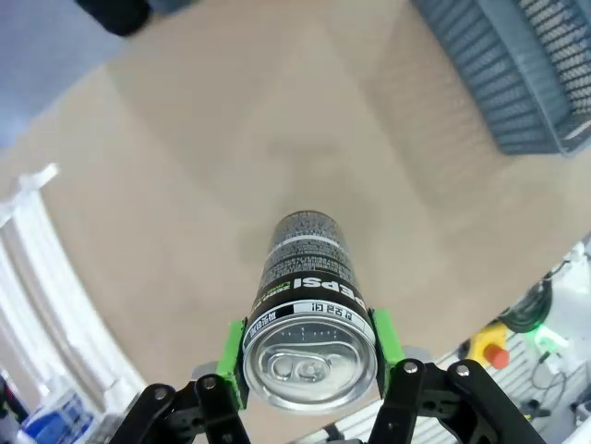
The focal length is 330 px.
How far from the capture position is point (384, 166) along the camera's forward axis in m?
0.392

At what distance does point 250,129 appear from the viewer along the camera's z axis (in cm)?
37.7

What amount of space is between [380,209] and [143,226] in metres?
0.292

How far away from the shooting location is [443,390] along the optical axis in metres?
0.095

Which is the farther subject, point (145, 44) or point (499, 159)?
point (499, 159)

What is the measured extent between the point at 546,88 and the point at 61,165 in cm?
73.0

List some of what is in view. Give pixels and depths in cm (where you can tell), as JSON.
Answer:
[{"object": "can", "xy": [309, 305], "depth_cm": 12.3}, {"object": "basket", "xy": [526, 75]}]

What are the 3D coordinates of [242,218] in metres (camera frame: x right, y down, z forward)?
(-0.070, -0.024, 0.387)

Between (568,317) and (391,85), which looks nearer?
(391,85)

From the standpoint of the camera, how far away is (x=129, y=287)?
0.386m

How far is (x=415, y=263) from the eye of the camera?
16.06 inches

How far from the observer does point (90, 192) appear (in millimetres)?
369

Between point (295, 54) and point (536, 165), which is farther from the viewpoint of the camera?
point (536, 165)

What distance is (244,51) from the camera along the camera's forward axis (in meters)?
0.365

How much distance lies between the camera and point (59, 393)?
36.8cm

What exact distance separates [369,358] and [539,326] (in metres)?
0.654

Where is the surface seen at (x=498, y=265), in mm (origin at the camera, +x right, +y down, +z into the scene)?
(278, 36, 418)

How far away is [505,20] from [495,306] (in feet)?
1.471
